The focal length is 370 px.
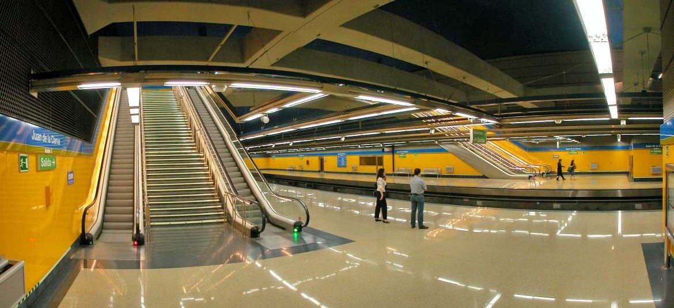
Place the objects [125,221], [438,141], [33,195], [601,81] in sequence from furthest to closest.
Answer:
[438,141]
[125,221]
[601,81]
[33,195]

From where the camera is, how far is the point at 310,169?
125ft

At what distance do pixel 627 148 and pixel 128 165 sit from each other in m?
26.2

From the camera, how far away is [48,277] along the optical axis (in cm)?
444

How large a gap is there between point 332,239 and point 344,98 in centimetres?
680

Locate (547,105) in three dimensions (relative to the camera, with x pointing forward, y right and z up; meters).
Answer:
(12.57, 7.17, 1.67)

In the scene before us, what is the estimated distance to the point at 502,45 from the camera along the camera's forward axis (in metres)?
8.36

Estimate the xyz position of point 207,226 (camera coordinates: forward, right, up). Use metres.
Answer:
(8.52, -3.00, -1.68)

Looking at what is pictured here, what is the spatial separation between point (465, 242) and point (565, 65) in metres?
5.34

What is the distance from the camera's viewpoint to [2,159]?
337cm

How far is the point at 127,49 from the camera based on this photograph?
23.1ft

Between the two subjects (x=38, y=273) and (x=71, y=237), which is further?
(x=71, y=237)

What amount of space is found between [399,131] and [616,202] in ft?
28.0

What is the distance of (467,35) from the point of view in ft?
25.3

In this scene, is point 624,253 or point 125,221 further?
point 125,221

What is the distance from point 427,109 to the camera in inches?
300

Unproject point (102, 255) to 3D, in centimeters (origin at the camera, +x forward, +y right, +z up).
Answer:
(591, -376, -162)

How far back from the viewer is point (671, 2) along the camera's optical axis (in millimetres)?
4141

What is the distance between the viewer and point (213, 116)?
1434 centimetres

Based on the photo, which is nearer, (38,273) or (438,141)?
(38,273)

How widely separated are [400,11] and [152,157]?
8.73 meters

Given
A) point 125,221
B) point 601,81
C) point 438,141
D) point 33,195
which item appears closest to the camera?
point 33,195

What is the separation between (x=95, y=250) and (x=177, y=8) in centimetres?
437
